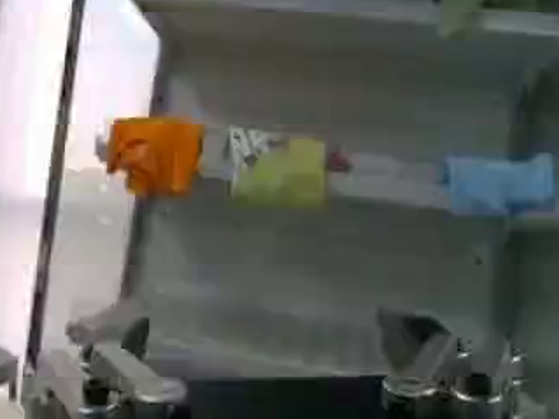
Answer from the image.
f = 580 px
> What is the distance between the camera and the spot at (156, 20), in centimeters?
132.0
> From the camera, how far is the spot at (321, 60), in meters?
1.441
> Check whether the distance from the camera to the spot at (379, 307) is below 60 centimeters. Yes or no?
No.
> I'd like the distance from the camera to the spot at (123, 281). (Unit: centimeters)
150.3
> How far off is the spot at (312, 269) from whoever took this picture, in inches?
57.1
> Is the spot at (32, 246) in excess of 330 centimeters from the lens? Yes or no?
No.
